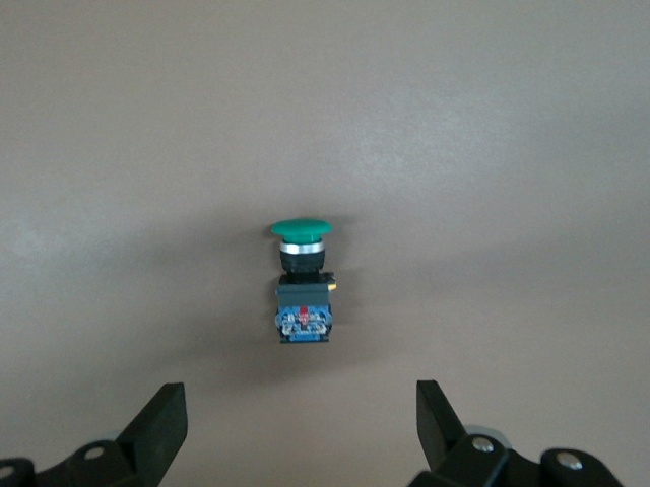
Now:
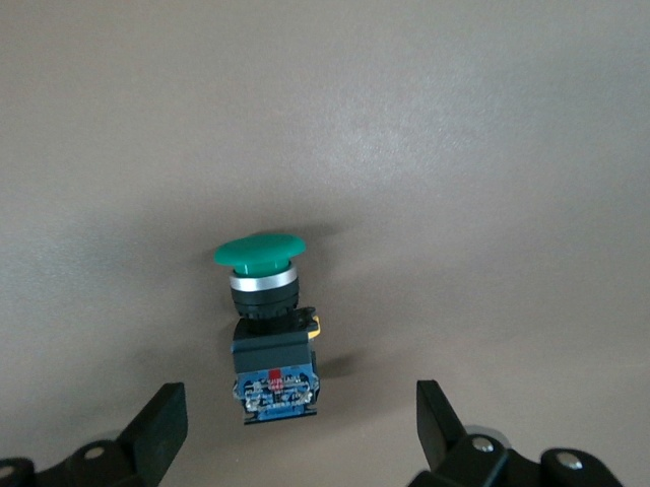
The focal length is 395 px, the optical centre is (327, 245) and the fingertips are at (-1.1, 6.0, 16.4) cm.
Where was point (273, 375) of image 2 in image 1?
[302, 311]
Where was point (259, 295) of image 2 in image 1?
[299, 257]
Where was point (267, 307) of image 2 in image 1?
[303, 265]
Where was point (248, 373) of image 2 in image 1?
[286, 308]
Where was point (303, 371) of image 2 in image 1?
[322, 311]
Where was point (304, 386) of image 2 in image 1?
[321, 321]
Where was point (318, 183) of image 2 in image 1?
[344, 187]
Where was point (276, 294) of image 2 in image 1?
[310, 257]
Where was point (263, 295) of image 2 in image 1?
[301, 257]
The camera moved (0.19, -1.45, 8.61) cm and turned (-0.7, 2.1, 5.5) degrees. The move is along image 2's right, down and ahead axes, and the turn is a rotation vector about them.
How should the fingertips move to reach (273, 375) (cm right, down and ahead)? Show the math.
Match in image 1: (302, 311)
Lens distortion: small
Corrected for the turn = (302, 311) rotated by (0.7, -2.1, -5.5) degrees = (294, 309)
Disparity in y = 309 - 375 = -66 px
Pixels from centre = 309 - 245 = 64 px
Depth = (focal length · move down - pixels from centre · move ahead) / disparity = (395 · (-1.45) - 64 · 8.61) / (-66) = (-572.75 - 551.04) / (-66) = -1123.79 / (-66) = 17.0 cm
Right of the camera = (x - centre x) · depth / focal length = (273 - 327) · 17.0 / 395 = -2.3 cm
Down from the camera = (y - centre y) · depth / focal length = (375 - 245) · 17.0 / 395 = 5.6 cm
Offset = (right, down, depth) - fingertips = (-2.3, 5.6, 17.0) - (-1.1, 6.0, 16.4) = (-1.2, -0.4, 0.6) cm
Between the fingers? maybe
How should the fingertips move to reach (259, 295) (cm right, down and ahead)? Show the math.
Match in image 1: (299, 257)
Lens distortion: small
Corrected for the turn = (299, 257) rotated by (0.7, -2.1, -5.5) degrees = (285, 256)
Disparity in y = 256 - 295 = -39 px
Pixels from centre = 256 - 245 = 11 px
Depth = (focal length · move down - pixels from centre · move ahead) / disparity = (395 · (-1.45) - 11 · 8.61) / (-39) = (-572.75 - 94.71) / (-39) = -667.46 / (-39) = 17.1 cm
Right of the camera = (x - centre x) · depth / focal length = (259 - 327) · 17.1 / 395 = -2.9 cm
Down from the camera = (y - centre y) · depth / focal length = (295 - 245) · 17.1 / 395 = 2.2 cm
Offset = (right, down, depth) - fingertips = (-2.9, 2.2, 17.1) - (-1.1, 6.0, 16.4) = (-1.8, -3.8, 0.7) cm
Between the fingers? no
